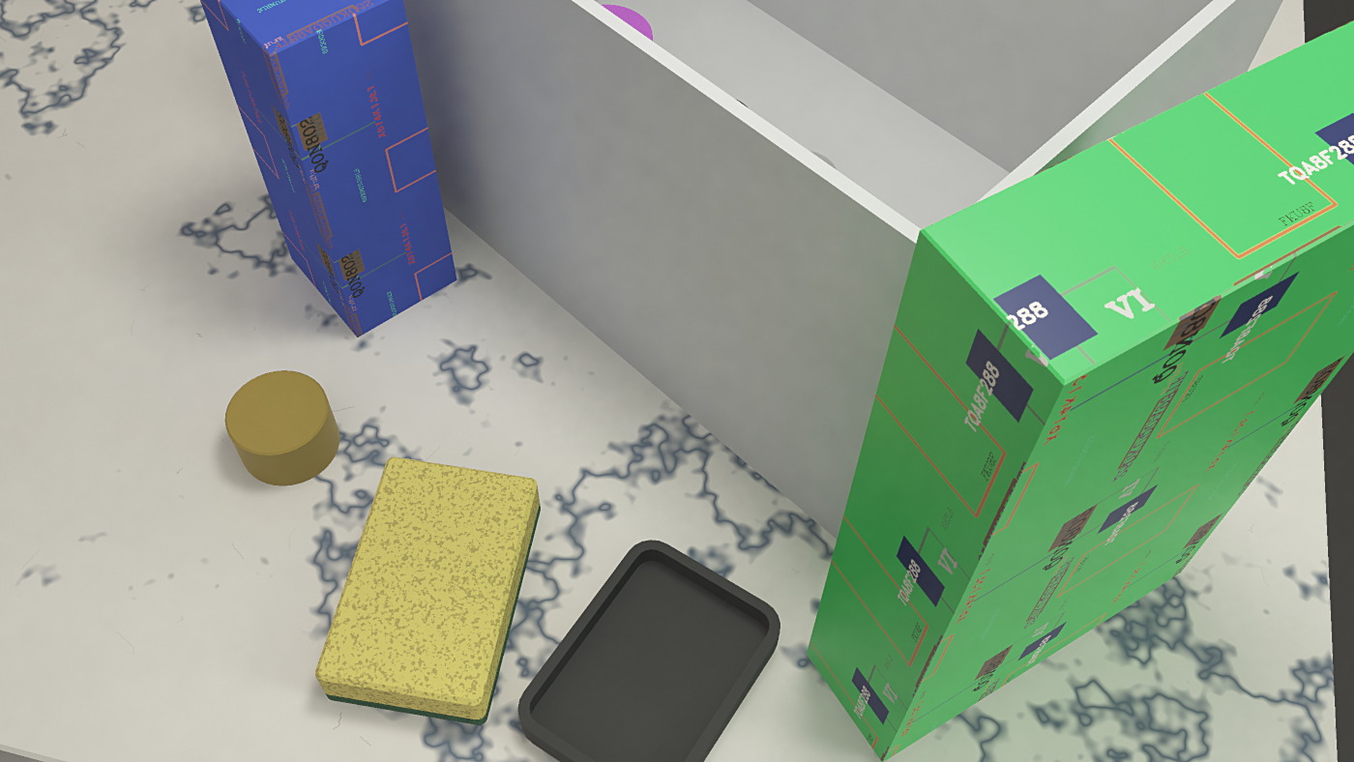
Distance, the sponge at (431,592) to the point at (854,639)?
Estimated: 188mm.
Depth to the cylinder at (282,427), please.
I'd say 615mm.
The point at (588,617) — depth?
Depth: 581mm.
distance from camera to the sponge at (431,592)?
The depth is 573mm.
Out of the point at (1009,317) and the point at (474,78), which is closer in?
The point at (1009,317) is the nearer one.
How far does the camera sit from the tray at (651,664)?
Close to 581mm.
Check: the point at (854,639) nearer than 200mm to camera?
no
